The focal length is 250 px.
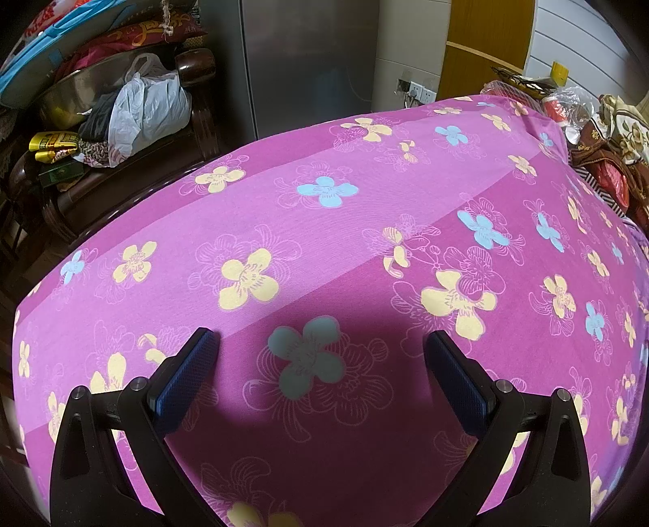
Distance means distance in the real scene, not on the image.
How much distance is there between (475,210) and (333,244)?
0.374 feet

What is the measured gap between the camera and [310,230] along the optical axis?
14.3 centimetres

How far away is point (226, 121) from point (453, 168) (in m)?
0.812

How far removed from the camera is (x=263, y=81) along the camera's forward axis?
0.607m

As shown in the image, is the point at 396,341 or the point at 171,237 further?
the point at 171,237

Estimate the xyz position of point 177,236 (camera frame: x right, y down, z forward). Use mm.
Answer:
(-91, -18, 140)

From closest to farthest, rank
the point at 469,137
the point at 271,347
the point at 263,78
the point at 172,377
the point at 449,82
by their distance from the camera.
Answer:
the point at 172,377, the point at 271,347, the point at 469,137, the point at 263,78, the point at 449,82

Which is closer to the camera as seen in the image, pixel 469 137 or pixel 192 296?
pixel 192 296

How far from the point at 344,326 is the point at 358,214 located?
0.239 feet

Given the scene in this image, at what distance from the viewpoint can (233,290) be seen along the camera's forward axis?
11.9 centimetres

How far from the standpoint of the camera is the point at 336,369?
0.099 m

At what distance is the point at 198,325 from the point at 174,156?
2.590 feet

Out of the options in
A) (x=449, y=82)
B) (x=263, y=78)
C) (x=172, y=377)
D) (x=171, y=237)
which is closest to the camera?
(x=172, y=377)

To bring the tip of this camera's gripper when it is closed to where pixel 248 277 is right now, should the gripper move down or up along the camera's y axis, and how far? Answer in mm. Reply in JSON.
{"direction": "up", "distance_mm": 28}

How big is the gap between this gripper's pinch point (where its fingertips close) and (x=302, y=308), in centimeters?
2.3

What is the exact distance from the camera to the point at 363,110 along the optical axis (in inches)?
40.11

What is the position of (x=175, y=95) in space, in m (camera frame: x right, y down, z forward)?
(-0.406, -0.473, 0.487)

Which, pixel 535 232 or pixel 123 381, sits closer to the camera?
pixel 123 381

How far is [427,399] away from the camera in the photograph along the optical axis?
8.9 centimetres

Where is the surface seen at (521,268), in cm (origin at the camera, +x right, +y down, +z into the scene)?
(13.4, 0.3, 12.9)

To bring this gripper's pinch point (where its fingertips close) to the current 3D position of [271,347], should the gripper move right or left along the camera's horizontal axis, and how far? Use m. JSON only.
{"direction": "left", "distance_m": 0.021}

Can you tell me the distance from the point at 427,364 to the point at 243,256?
4.21 inches

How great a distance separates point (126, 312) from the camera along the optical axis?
0.108 m

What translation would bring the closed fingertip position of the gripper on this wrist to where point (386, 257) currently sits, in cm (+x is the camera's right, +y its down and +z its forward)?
(3.5, -3.9, 0.2)

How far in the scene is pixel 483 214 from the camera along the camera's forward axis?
0.156 m

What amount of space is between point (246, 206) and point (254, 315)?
0.077 m

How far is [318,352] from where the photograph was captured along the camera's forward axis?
0.103 meters
